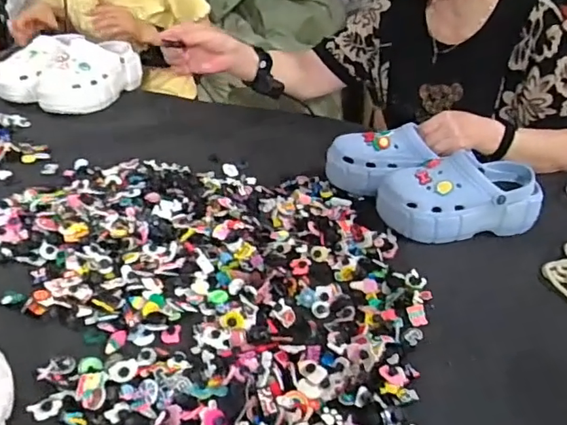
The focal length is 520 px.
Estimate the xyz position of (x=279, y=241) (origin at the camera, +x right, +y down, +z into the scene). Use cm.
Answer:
(-0.4, 4.2, 74.3)

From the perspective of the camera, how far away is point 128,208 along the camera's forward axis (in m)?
0.795

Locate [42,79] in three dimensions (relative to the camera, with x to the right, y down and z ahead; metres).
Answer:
(-0.489, -0.271, 1.137)

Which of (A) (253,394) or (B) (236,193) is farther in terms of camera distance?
(B) (236,193)

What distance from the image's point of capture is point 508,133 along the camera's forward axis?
89.0cm

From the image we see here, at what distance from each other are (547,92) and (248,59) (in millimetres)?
537

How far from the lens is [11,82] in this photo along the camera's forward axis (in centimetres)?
114.7

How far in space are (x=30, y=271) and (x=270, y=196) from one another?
1.163 ft

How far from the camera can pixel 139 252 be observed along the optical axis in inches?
28.90

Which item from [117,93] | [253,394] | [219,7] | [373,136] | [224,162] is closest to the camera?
[253,394]

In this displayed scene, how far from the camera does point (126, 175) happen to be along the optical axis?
874mm

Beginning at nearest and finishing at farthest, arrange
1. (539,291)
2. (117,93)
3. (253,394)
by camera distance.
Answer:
1. (253,394)
2. (539,291)
3. (117,93)

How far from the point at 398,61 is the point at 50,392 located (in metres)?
0.849

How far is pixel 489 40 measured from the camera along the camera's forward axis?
941 mm

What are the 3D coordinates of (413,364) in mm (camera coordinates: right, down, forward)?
(153, 179, 595)

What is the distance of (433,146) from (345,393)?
464 millimetres

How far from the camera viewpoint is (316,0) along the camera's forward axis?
2.349 m

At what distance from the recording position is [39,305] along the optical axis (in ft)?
2.150

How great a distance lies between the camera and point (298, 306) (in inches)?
26.10

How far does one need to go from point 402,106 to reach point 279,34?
4.661ft

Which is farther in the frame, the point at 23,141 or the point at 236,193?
the point at 23,141

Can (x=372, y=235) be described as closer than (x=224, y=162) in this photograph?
Yes

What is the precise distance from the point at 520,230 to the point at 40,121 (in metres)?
0.932
